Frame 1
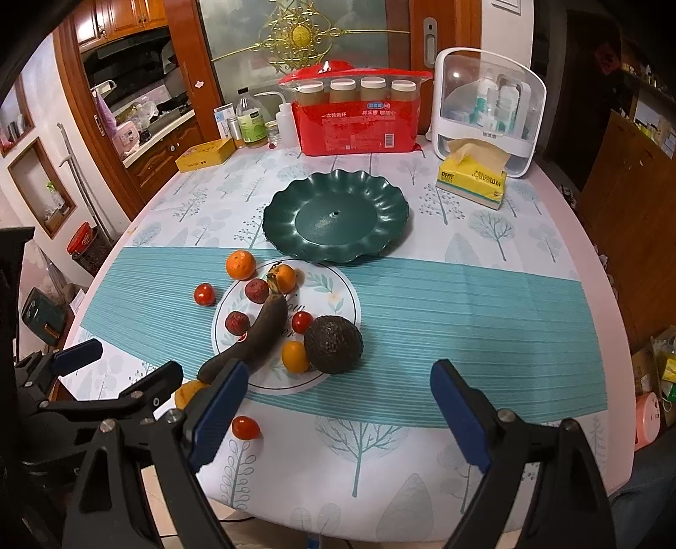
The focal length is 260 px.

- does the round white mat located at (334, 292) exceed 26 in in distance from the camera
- No
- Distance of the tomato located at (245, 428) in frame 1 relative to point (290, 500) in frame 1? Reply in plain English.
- About 3.6 in, straight-line.
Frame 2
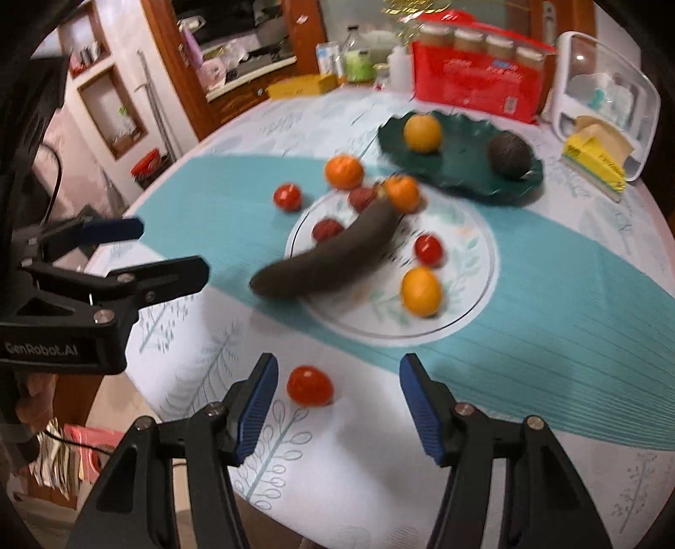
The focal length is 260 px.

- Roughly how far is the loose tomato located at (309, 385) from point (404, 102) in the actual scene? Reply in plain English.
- I get 22.3 in.
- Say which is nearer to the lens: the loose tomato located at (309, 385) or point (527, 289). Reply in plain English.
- The loose tomato located at (309, 385) is in front.
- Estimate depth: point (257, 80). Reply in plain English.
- Point (257, 80) sits about 46.7 in away.
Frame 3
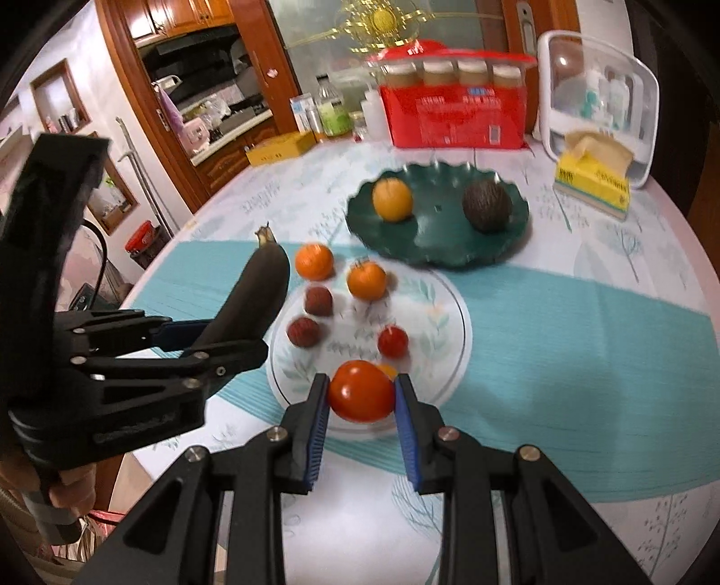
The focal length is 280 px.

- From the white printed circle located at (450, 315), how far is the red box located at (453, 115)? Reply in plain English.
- Around 16.1 in, point to point.
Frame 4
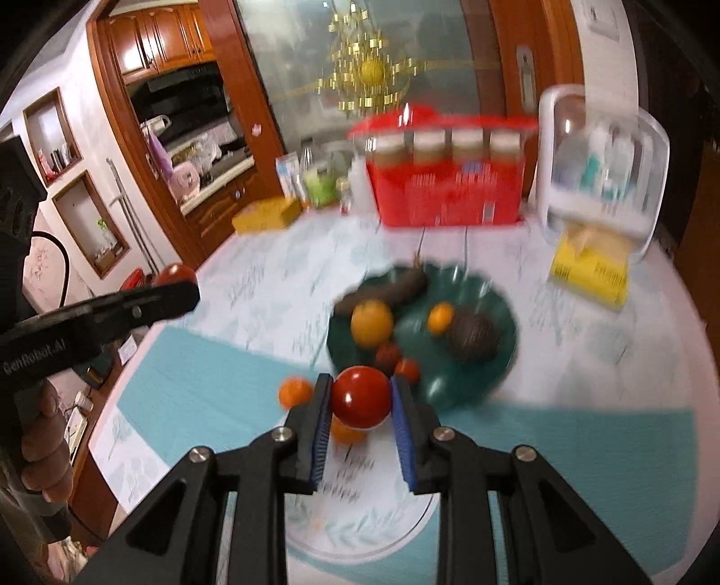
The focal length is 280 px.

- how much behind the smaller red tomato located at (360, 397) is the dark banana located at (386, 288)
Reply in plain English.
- The gap is 10.2 in.
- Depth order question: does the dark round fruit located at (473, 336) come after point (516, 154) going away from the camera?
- No
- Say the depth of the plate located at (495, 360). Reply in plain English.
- Depth: 11.1 in.
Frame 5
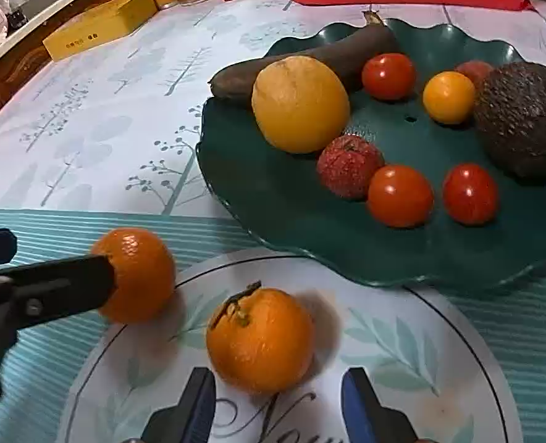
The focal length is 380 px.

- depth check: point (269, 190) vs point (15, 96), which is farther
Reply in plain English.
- Point (15, 96) is deeper.
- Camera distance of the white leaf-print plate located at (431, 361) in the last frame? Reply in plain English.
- Approximately 5.1 in.
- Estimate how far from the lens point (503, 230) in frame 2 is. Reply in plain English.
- I'd say 8.6 in.
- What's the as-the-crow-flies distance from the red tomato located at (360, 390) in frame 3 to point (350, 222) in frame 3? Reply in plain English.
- I get 10.3 in.
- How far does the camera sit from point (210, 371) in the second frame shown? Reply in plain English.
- It's 7.4 in away.
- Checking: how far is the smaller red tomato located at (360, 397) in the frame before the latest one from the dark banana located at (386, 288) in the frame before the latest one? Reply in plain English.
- It comes to 10.6 in.
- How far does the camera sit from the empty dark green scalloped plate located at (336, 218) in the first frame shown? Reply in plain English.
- 16.3 in.
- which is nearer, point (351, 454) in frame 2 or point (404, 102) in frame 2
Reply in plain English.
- Point (351, 454) in frame 2, I think.
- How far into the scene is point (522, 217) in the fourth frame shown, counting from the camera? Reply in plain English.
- Close to 18.9 in.
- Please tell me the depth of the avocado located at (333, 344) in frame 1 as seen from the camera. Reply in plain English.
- Estimated at 9.6 in.
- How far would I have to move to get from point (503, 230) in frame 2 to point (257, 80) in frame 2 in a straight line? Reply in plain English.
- About 69.0 in.
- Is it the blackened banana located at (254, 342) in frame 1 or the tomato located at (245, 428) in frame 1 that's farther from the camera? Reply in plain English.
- The farther one is the blackened banana.
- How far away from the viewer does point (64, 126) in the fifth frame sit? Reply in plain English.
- Approximately 13.1 in.
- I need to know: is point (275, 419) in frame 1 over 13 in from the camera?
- No
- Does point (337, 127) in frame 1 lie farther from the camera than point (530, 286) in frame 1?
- Yes
